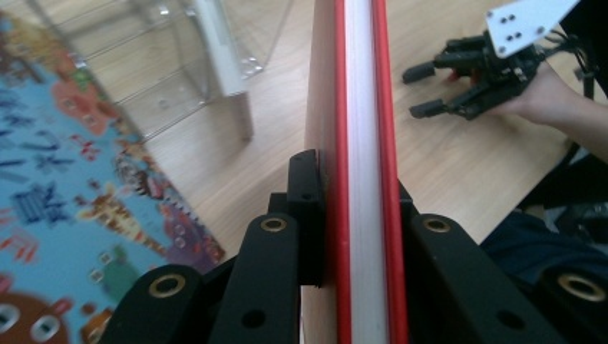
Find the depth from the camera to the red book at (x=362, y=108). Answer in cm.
7.7 cm
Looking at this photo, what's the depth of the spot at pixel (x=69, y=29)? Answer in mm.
312 mm
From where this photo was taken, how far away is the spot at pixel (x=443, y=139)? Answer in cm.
42.1 cm
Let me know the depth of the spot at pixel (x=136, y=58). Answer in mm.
325 mm
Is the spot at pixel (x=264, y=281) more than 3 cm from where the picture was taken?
Yes
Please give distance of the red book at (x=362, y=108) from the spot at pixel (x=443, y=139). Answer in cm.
38.7 cm
